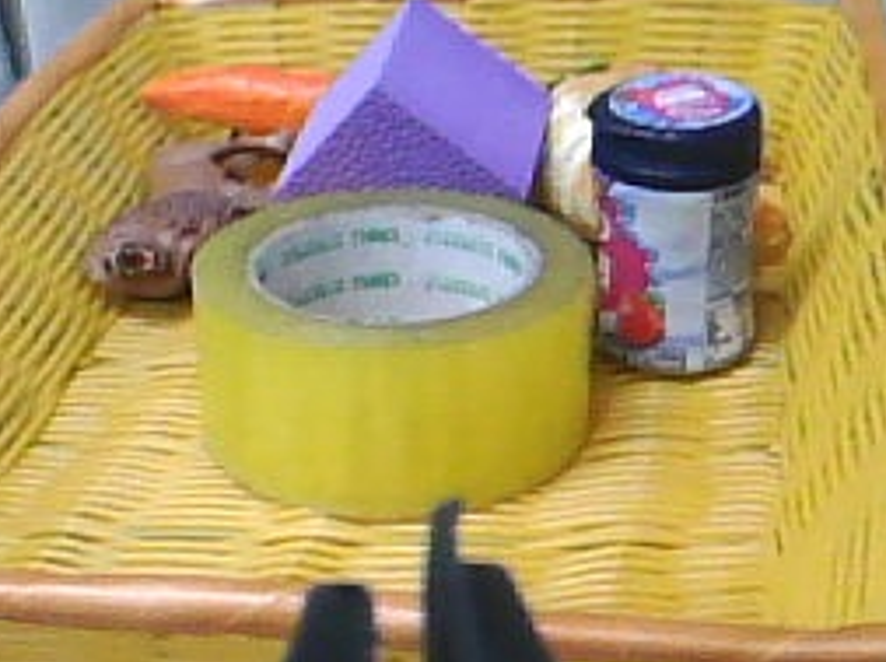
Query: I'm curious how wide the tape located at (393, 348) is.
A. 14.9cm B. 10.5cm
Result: B.
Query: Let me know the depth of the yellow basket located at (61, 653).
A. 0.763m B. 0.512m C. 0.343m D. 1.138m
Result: C.
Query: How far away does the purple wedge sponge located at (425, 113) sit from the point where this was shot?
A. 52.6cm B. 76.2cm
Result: A.
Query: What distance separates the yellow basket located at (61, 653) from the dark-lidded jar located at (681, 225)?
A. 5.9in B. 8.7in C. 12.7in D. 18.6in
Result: B.
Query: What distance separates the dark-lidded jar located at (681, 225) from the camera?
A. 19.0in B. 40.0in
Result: A.
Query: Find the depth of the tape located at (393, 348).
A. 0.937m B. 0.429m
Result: B.
